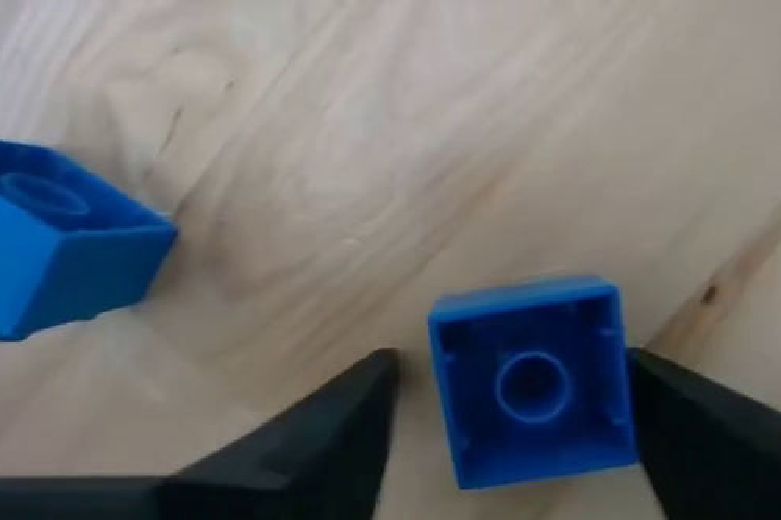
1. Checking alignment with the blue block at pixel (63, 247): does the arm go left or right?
Left, judging by the image.
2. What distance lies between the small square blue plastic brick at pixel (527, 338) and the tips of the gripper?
That's about 1.5 cm.
